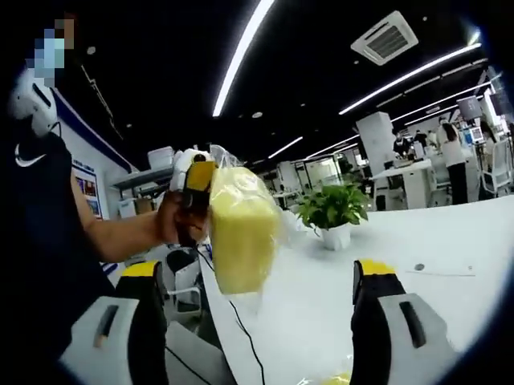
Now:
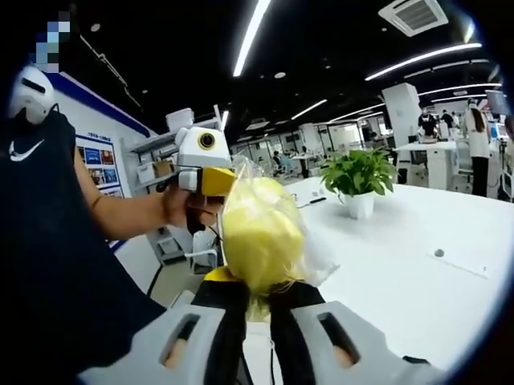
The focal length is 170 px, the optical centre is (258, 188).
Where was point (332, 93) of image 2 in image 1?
[307, 130]
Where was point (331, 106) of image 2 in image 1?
[307, 143]
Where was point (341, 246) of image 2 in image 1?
[320, 276]
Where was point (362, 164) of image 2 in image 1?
[335, 198]
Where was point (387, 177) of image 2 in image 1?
[360, 207]
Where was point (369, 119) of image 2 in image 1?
[345, 152]
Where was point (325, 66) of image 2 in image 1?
[300, 104]
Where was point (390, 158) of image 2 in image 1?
[368, 187]
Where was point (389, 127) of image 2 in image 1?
[365, 157]
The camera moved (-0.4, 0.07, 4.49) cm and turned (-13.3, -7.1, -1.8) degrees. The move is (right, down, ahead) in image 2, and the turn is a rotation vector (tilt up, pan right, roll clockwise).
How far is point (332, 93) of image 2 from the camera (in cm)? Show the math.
Match in image 1: (307, 130)
Lens distortion: too large to triangulate
Depth ~ 413.5 cm
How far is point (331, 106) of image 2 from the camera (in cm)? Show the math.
Match in image 1: (307, 143)
Lens distortion: too large to triangulate
Depth ~ 504.3 cm
